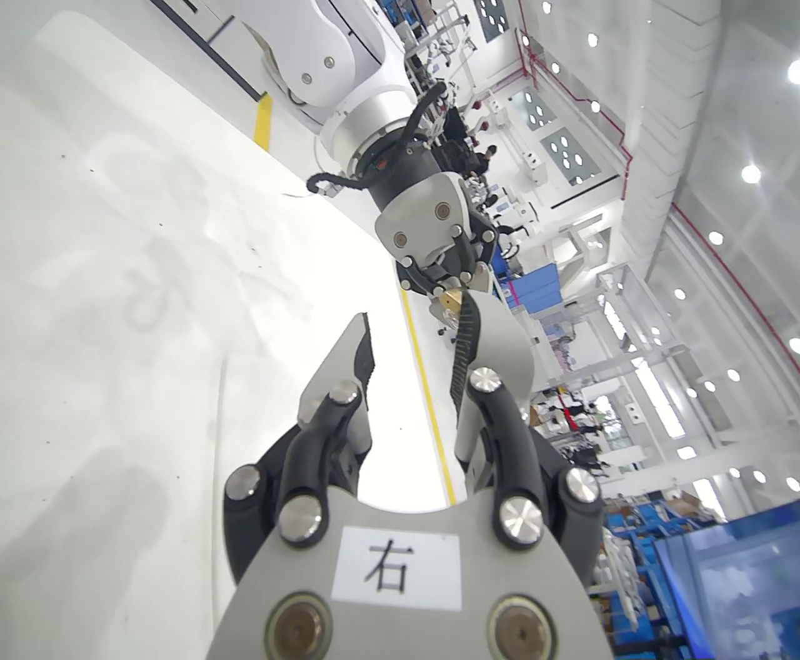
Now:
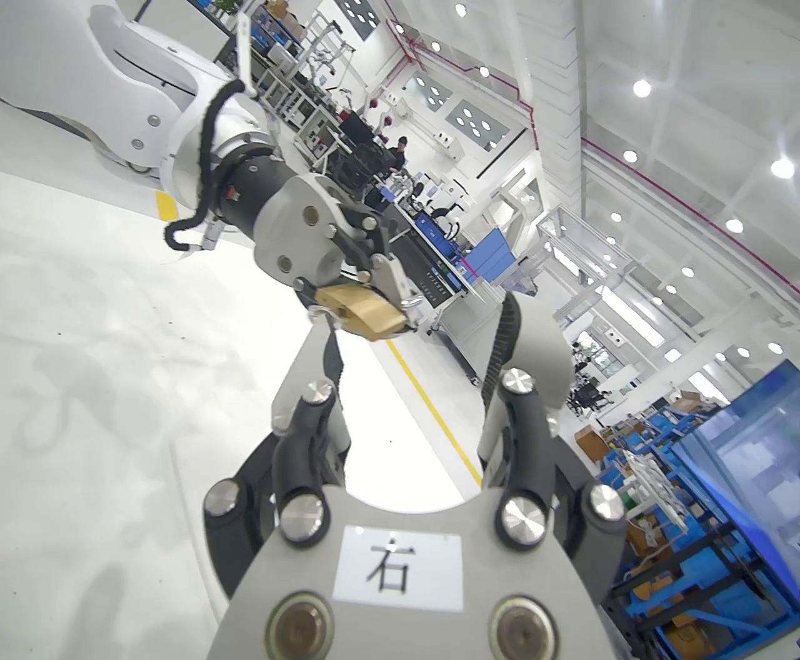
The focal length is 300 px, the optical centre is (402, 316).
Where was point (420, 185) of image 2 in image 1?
[494, 197]
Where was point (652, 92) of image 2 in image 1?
[761, 181]
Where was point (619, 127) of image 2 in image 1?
[715, 205]
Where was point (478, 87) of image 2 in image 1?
[584, 119]
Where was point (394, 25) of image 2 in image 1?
[521, 35]
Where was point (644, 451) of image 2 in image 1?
[623, 536]
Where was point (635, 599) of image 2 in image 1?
out of view
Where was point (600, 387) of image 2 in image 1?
[600, 457]
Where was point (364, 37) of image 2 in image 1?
[488, 39]
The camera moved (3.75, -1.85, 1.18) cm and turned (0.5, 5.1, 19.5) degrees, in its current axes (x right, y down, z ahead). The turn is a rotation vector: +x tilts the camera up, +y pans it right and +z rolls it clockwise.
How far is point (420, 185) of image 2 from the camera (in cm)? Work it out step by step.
Same point in image 1: (494, 197)
Lens distortion: small
Without the rotation = (494, 197) rotated by (-0.5, -5.1, -19.5) degrees = (423, 183)
Disparity in x = 423 − 420 = 3 px, too small to triangulate
Depth ≈ 438.2 cm
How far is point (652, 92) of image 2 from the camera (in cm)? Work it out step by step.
Same point in image 1: (761, 181)
Lens distortion: too large to triangulate
Depth ≈ 336.8 cm
